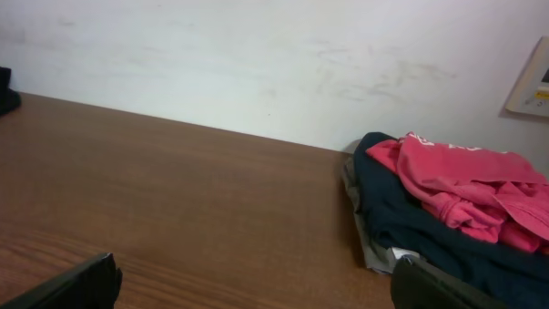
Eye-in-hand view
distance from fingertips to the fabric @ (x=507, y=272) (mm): 326
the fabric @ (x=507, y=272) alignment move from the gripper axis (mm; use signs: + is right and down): (249, 149)
